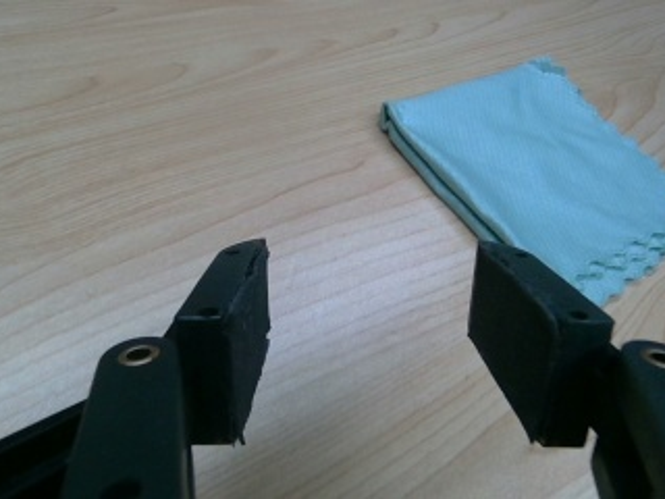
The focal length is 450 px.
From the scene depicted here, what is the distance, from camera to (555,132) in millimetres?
240

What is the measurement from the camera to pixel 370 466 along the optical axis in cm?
12.9

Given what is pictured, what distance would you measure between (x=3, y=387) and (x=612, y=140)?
0.940ft

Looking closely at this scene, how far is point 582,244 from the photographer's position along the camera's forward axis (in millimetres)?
195

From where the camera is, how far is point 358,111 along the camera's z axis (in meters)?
0.23

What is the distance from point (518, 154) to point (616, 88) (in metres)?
0.12

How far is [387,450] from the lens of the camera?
13.3 centimetres

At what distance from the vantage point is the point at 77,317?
0.464 feet

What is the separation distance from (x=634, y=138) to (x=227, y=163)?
22.4 cm

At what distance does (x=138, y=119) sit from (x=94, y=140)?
0.070 ft

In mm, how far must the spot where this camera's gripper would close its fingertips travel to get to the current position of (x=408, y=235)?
74

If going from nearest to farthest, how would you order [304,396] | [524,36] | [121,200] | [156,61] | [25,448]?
[25,448]
[304,396]
[121,200]
[156,61]
[524,36]

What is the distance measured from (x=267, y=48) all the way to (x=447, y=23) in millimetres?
129

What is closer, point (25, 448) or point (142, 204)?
point (25, 448)

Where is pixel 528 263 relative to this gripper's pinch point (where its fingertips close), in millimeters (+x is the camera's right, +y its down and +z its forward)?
(29, -5, -27)

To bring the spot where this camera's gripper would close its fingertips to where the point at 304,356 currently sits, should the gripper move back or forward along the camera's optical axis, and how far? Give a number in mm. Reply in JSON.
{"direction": "forward", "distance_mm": 32}

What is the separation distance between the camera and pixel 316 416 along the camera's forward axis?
13.5 cm

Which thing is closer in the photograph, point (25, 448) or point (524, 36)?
point (25, 448)

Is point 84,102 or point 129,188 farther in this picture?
point 84,102

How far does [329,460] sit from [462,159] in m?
0.14

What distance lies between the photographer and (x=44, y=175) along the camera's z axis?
172mm

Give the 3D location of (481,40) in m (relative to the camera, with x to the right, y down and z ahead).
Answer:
(0.096, -0.135, 0.292)

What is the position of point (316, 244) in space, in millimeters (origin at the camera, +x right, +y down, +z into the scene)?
(-6, -2, 174)

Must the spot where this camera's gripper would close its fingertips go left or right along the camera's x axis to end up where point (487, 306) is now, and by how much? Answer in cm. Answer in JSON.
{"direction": "right", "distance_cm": 2.3}

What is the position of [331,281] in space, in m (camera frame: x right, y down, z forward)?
(0.000, 0.012, 0.165)

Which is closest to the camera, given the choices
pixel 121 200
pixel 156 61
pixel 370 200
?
pixel 121 200

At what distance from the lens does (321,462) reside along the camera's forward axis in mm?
128
